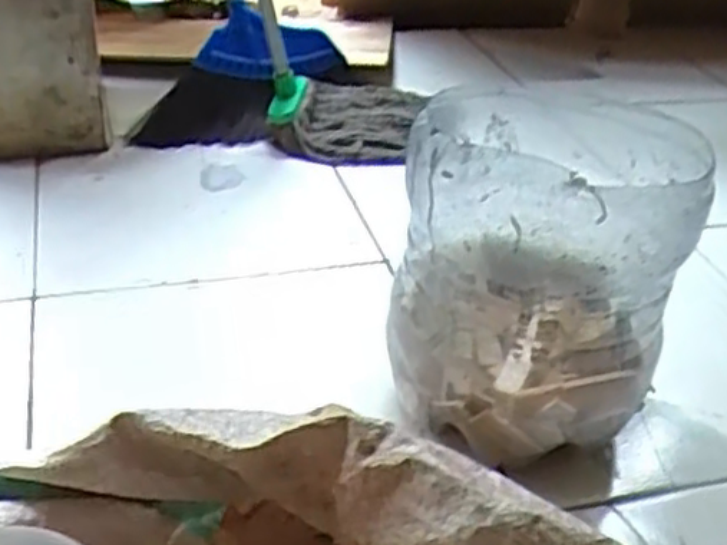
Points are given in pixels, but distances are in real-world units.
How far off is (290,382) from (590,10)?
2.949 feet

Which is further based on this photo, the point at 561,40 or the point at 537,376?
the point at 561,40

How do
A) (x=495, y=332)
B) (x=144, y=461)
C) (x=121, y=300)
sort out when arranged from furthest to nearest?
(x=121, y=300) → (x=495, y=332) → (x=144, y=461)

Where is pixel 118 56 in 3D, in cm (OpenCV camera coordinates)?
(-38.9, -34.2, 142.9)

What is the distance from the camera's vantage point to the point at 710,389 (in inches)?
33.51

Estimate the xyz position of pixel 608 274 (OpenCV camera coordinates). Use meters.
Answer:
(0.177, 0.002, 0.653)

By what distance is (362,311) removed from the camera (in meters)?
1.10

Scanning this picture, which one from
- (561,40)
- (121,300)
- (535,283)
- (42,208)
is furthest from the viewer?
(561,40)

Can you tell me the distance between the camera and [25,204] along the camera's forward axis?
115.9 cm

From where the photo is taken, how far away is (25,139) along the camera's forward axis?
1208 mm

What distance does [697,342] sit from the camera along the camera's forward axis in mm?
856

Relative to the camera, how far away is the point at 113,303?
1.00 m

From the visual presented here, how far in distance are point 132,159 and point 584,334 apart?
29.19 inches

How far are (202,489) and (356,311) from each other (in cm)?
50.7

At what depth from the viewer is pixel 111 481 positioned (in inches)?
22.59

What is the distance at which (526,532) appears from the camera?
52.1 cm

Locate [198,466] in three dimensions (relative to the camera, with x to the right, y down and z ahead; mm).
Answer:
(-107, 126, 585)

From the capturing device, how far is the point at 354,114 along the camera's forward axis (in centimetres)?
131.5

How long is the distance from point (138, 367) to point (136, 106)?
0.44 meters

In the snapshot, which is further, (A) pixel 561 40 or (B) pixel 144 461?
(A) pixel 561 40

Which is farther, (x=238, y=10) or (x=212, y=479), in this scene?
(x=238, y=10)

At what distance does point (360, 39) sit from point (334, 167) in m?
0.30

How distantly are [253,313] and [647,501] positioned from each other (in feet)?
1.62
